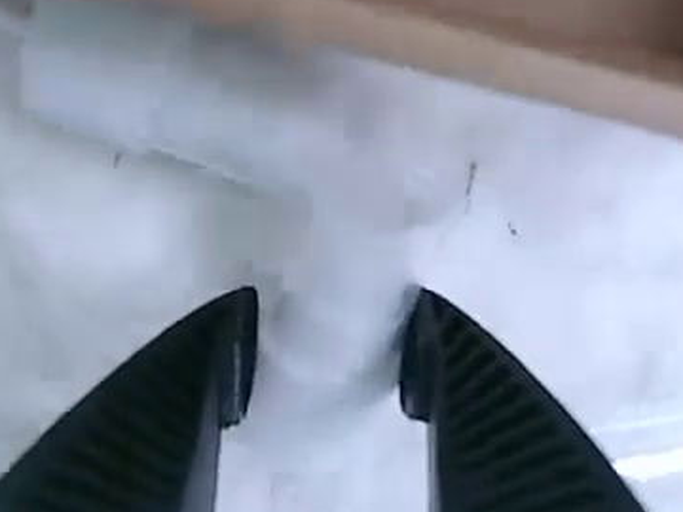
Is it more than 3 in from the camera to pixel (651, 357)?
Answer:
yes
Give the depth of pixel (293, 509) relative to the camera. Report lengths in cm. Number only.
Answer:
15.7
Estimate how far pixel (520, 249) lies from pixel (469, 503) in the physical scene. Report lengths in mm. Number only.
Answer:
56
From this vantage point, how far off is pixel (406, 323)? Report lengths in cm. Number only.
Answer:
13.8
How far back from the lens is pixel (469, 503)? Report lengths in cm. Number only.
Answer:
9.3
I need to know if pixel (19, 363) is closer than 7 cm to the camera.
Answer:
no
